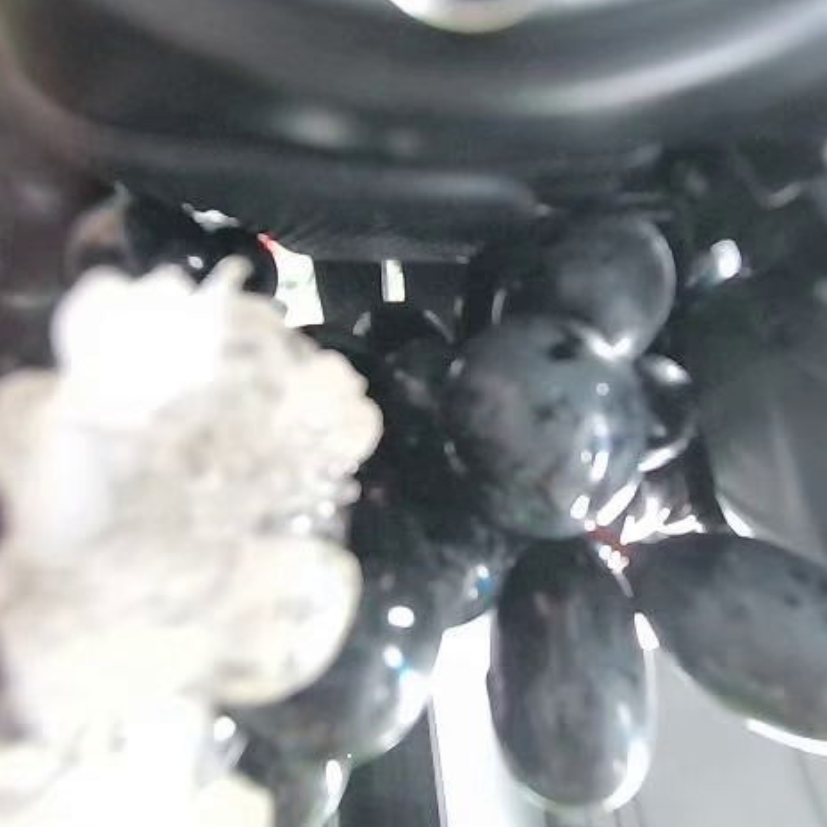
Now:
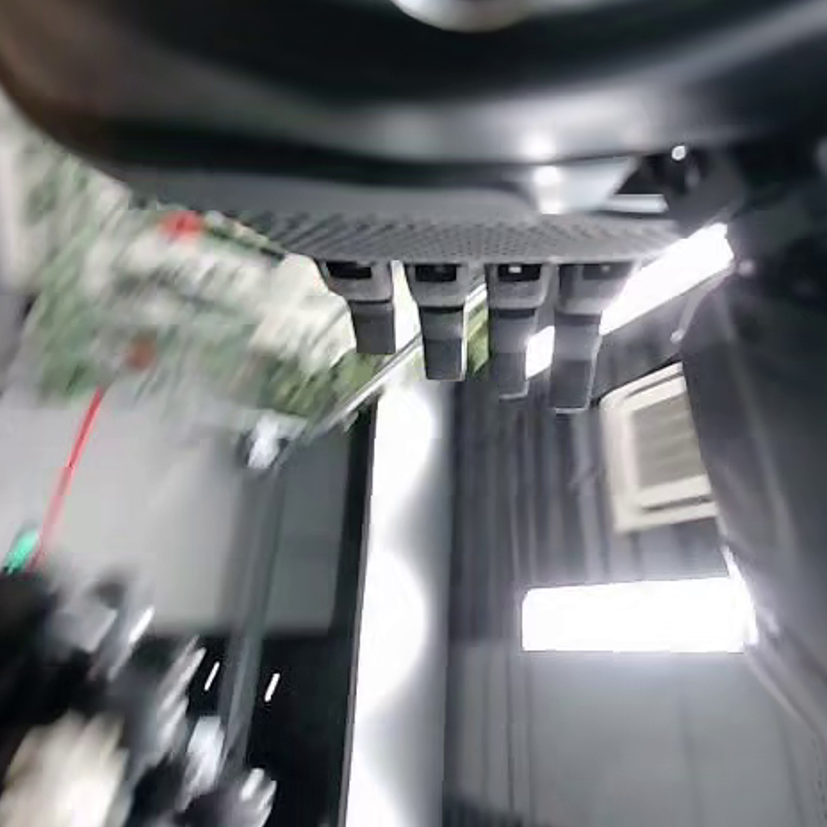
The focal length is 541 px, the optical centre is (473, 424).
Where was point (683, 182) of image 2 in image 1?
on the gripper
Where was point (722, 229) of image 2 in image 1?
on the gripper
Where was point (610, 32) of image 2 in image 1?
on the gripper
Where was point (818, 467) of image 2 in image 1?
on the gripper
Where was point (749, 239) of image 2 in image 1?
on the gripper
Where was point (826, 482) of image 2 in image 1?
on the gripper
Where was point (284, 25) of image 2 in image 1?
on the gripper
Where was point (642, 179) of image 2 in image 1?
on the gripper
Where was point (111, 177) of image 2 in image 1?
on the gripper
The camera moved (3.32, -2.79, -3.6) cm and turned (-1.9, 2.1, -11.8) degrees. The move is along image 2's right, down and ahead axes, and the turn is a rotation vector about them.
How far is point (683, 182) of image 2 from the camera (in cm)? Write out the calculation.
Match in image 1: it moves with the camera, so can't triangulate
Estimated depth ≈ 5.9 cm
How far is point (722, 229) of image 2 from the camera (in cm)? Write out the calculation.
Match in image 1: it moves with the camera, so can't triangulate
Estimated depth ≈ 6.4 cm
